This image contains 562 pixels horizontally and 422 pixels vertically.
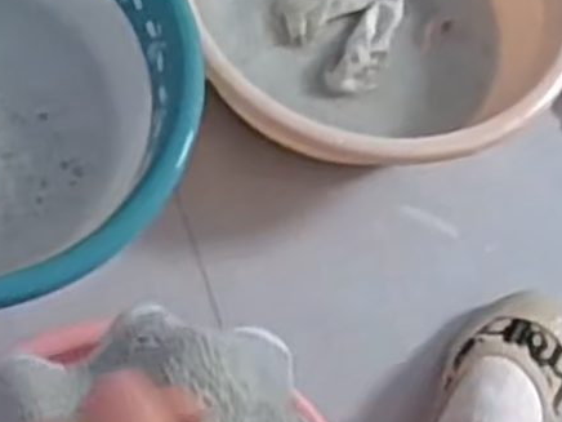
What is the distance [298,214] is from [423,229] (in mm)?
99

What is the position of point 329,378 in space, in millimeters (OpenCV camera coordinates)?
(35, 133, 844)

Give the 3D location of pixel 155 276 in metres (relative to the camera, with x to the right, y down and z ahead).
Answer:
(-0.099, 0.052, 0.817)

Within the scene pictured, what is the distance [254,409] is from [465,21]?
0.594m

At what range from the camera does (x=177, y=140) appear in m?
0.747

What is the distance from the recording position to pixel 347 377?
84.7 cm

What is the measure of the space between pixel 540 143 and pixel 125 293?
1.251ft

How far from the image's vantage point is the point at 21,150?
798 mm

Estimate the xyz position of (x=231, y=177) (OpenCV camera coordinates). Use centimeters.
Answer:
(-4.2, -2.8, 86.7)

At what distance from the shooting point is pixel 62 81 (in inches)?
32.64

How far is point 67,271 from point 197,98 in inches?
6.24

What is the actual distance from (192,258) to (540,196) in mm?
299

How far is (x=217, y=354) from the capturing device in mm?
420

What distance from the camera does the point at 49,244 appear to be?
2.551 feet

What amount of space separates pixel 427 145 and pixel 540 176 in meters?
0.162

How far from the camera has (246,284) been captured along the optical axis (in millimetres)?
848

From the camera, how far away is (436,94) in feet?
2.934

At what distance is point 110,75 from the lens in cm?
84.2
